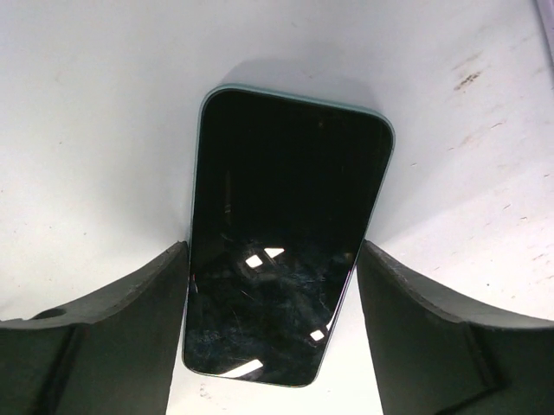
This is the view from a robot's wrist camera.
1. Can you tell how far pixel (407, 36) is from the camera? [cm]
11.6 cm
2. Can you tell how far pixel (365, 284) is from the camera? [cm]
13.3 cm
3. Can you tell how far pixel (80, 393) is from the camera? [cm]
6.6 cm
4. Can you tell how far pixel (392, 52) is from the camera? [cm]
11.8 cm
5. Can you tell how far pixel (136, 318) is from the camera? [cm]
8.5 cm
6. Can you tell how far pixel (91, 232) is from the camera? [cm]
15.1 cm
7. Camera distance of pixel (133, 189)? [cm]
14.2 cm
